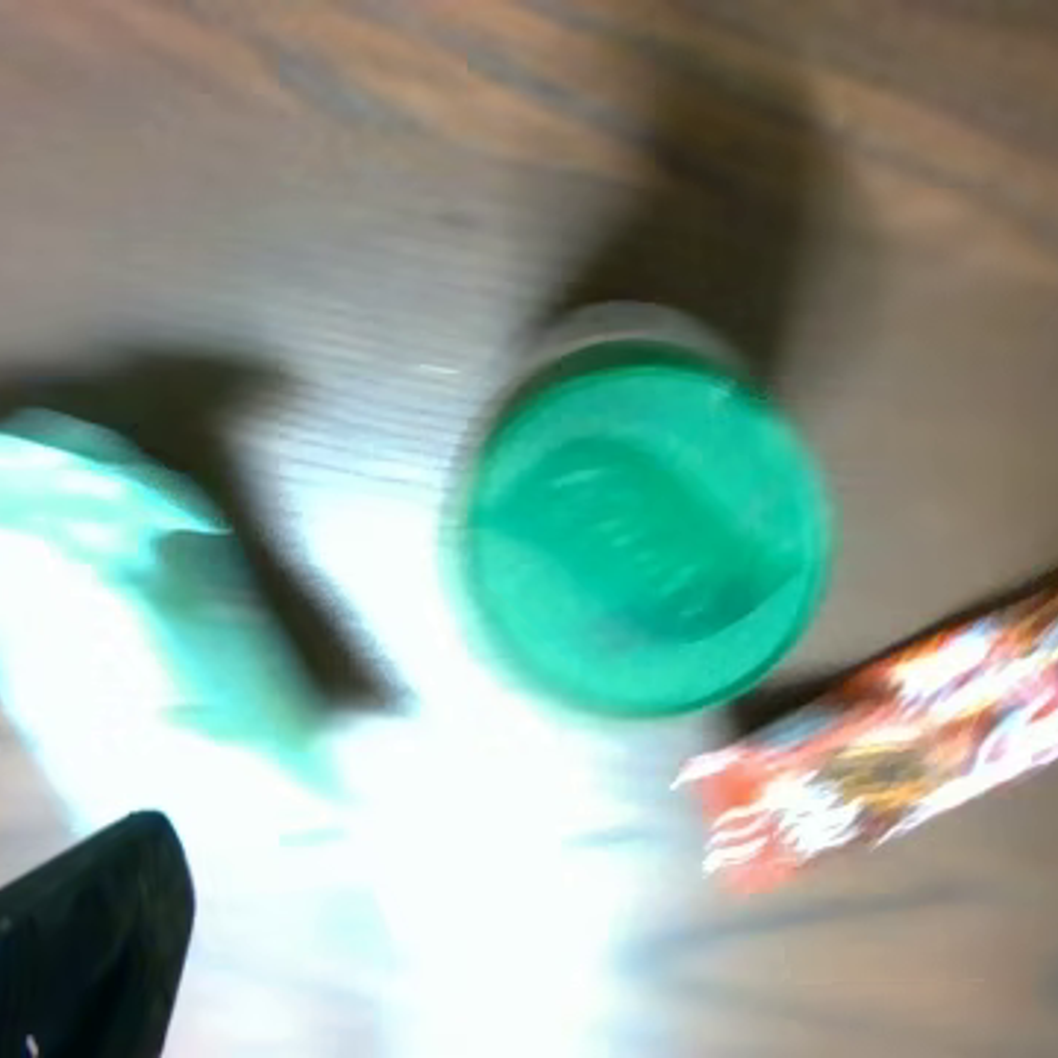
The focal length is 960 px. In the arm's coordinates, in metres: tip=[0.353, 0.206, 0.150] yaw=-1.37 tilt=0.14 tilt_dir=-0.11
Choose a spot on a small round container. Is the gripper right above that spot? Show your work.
Small round container: pixel (639, 553)
Going straight down, the gripper lands at: (631, 625)
Offset right in the picture ≈ 0.002 m
Offset up in the picture ≈ 0.013 m
Picture right, in the arm's axes = (cos(yaw), sin(yaw)) = (cos(-1.37), sin(-1.37)) = (0.199, -0.980)
Picture up, in the arm's axes = (-sin(yaw), cos(yaw)) = (0.980, 0.199)
Move = offset right × picture right + offset up × picture up = 0.002 × (0.199, -0.980) + 0.013 × (0.980, 0.199) = (0.013, 0.001) m
New position = tip + move = (0.353, 0.206) + (0.013, 0.001) = (0.366, 0.207) m
Distance to move = √(0.013² + 0.001²) = 0.013 m
Lined up (within 0.02 m)? 0.013 < 0.02, so yes
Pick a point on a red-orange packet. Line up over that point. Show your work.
Red-orange packet: pixel (980, 703)
Going straight down, the gripper lands at: (631, 625)
Offset right in the picture ≈ 0.096 m
Offset up in the picture ≈ -0.059 m
Picture right, in the arm's axes = (cos(yaw), sin(yaw)) = (cos(-1.37), sin(-1.37)) = (0.199, -0.980)
Picture up, in the arm's axes = (-sin(yaw), cos(yaw)) = (0.980, 0.199)
Move = offset right × picture right + offset up × picture up = 0.096 × (0.199, -0.980) + (-0.059) × (0.980, 0.199) = (-0.039, -0.106) m
New position = tip + move = (0.353, 0.206) + (-0.039, -0.106) = (0.314, 0.100) m
Distance to move = √((-0.039)² + (-0.106)²) = 0.113 m
Lined up already (within 0.02 m)? 0.113 ≥ 0.02, so no
